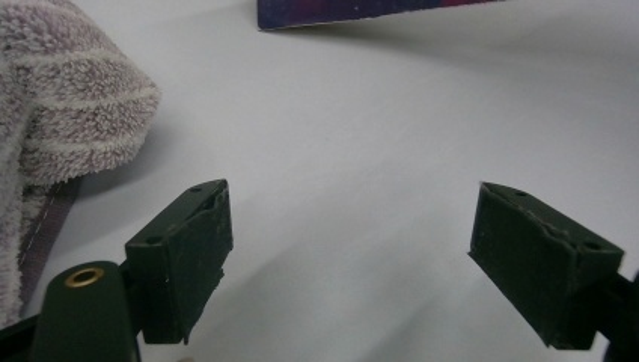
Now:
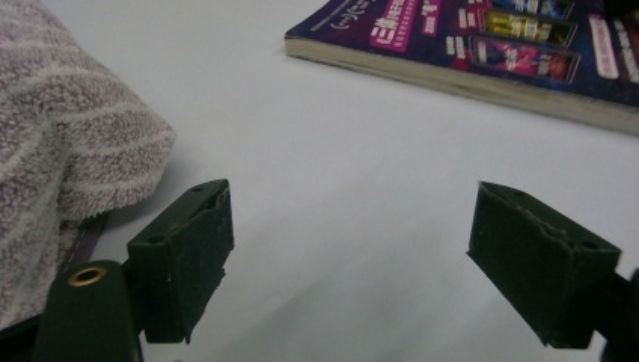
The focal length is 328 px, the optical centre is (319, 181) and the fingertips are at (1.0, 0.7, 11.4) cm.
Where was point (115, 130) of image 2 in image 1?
[90, 80]
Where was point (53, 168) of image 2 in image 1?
[13, 120]
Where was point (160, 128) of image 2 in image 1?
[143, 84]
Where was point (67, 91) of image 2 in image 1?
[28, 26]
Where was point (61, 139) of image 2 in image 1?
[22, 86]
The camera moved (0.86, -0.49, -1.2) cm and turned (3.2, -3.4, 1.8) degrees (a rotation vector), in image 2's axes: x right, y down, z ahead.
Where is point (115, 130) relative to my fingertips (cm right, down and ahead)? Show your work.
Match in image 1: (90, 80)
Lens distortion: small
Corrected for the turn = (90, 80) rotated by (-3.2, 3.4, -1.8) degrees = (118, 110)
Shift in y = 110 - 130 = -20 px
Pixels from centre = 110 - 181 = -71 px
Depth = (focal length * move down - pixels from centre * move ahead) / shift = (328 * (-0.49) - (-71) * (-1.2)) / (-20) = (-160.72 - 85.2) / (-20) = -245.92 / (-20) = 12.3 cm
Right of the camera = (x - centre x) * depth / focal length = (115 - 319) * 12.3 / 328 = -7.7 cm
Down from the camera = (y - centre y) * depth / focal length = (130 - 181) * 12.3 / 328 = -1.9 cm
Offset = (right, down, depth) - fingertips = (-7.7, -1.9, 12.3) - (1.0, 0.7, 11.4) = (-8.7, -2.6, 0.9) cm
Between the fingers? no
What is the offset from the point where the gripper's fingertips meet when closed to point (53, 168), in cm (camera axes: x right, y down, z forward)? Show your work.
Match in image 1: (13, 120)
Lens distortion: small
Corrected for the turn = (13, 120) rotated by (-3.2, 3.4, -1.8) degrees = (48, 150)
Shift in y = 150 - 168 = -18 px
Pixels from centre = 150 - 181 = -31 px
Depth = (focal length * move down - pixels from centre * move ahead) / shift = (328 * (-0.49) - (-31) * (-1.2)) / (-18) = (-160.72 - 37.2) / (-18) = -197.92 / (-18) = 11.0 cm
Right of the camera = (x - centre x) * depth / focal length = (53 - 319) * 11.0 / 328 = -8.9 cm
Down from the camera = (y - centre y) * depth / focal length = (168 - 181) * 11.0 / 328 = -0.4 cm
Offset = (right, down, depth) - fingertips = (-8.9, -0.4, 11.0) - (1.0, 0.7, 11.4) = (-9.9, -1.1, -0.4) cm
Between the fingers? no
